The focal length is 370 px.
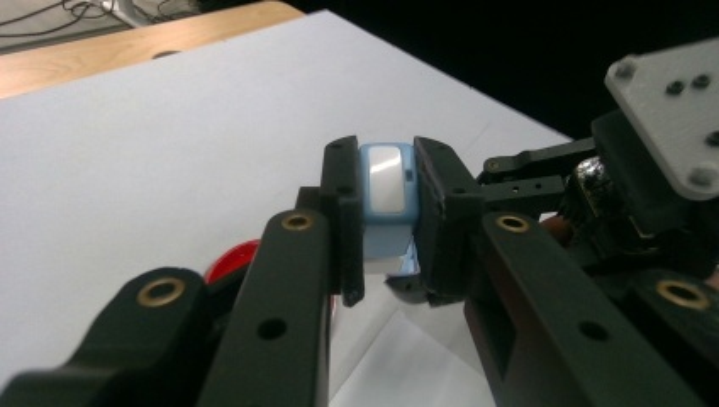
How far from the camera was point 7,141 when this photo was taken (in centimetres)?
25.5

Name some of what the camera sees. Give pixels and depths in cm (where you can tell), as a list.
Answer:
- disc [233,258]
- light-blue block [385,182]: 10.7 cm

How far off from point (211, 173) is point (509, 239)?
25.3 cm

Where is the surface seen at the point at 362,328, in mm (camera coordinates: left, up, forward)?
(-1, -77, 226)

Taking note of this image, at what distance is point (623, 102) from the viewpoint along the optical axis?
11.7 centimetres

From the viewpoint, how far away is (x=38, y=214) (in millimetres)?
225

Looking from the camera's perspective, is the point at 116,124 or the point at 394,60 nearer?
the point at 116,124

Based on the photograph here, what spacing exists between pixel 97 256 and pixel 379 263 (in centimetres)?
18.6

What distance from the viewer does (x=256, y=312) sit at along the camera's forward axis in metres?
0.057

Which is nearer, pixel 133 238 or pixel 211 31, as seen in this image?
pixel 133 238

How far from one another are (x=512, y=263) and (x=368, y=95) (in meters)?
0.369

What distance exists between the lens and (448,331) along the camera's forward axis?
239 mm

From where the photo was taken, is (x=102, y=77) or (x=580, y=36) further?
(x=580, y=36)

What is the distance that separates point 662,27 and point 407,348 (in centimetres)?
63.8

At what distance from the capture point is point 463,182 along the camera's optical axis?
91mm

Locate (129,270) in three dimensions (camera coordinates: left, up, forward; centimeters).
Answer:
(13.6, -3.9, 21.6)

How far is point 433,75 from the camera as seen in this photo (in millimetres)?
486

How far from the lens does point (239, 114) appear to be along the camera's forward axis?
33.5cm
